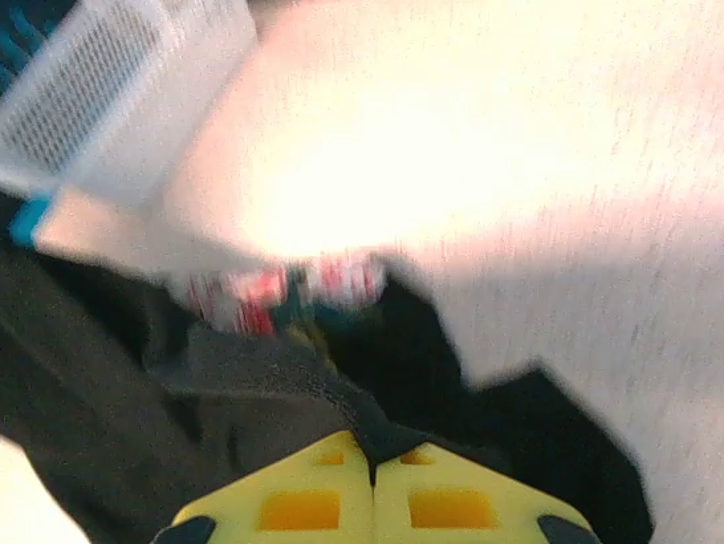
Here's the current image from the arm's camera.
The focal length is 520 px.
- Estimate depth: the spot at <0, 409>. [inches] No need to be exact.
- 14 in
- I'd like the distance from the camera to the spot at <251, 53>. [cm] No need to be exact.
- 65 cm
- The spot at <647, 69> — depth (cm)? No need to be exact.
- 39 cm
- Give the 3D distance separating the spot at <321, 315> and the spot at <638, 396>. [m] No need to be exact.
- 0.20 m
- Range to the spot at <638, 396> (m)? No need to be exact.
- 0.29 m
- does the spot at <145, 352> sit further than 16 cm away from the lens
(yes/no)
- Yes
